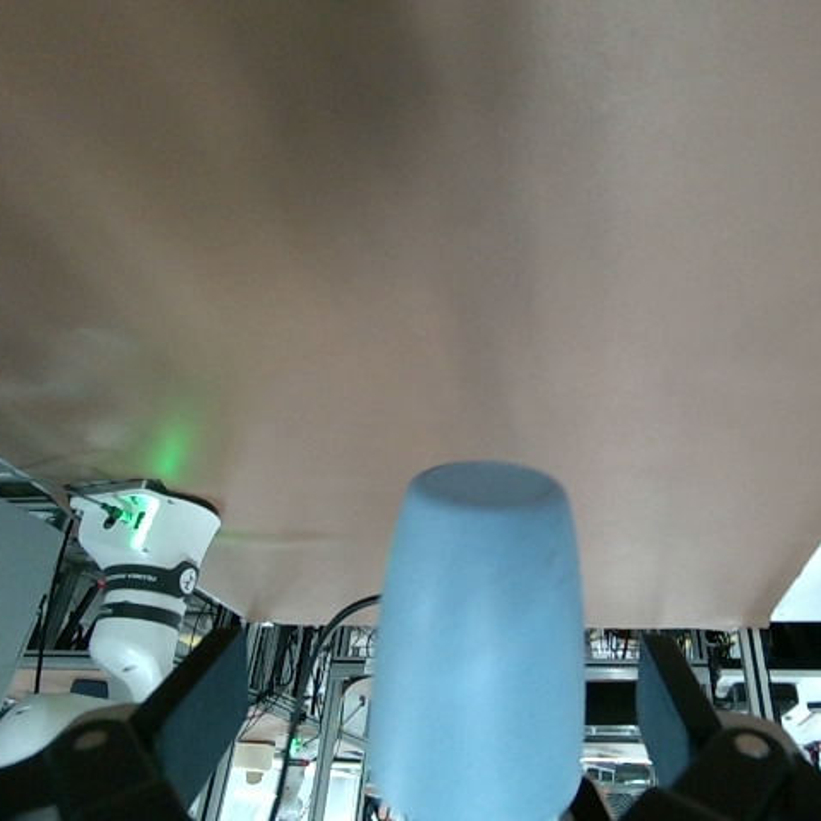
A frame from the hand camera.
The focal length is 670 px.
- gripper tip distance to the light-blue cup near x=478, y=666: 13 mm
